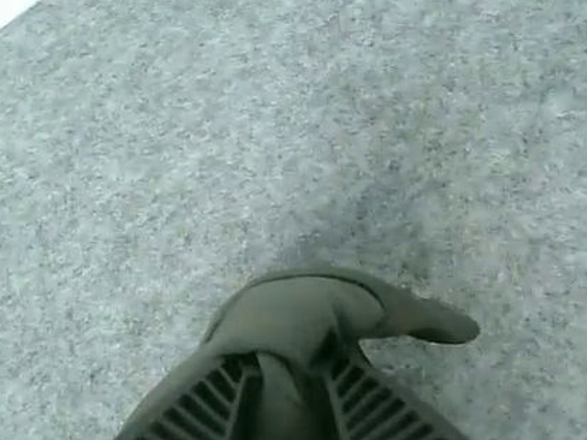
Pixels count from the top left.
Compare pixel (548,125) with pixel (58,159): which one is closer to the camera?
It's pixel (548,125).
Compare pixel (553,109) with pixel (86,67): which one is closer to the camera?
It's pixel (553,109).
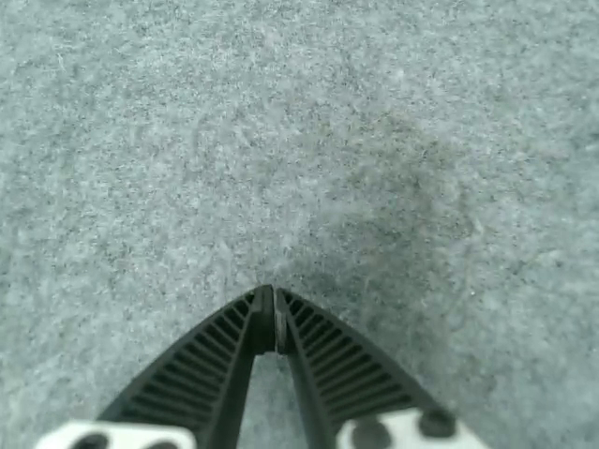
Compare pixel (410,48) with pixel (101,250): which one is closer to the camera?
It's pixel (101,250).
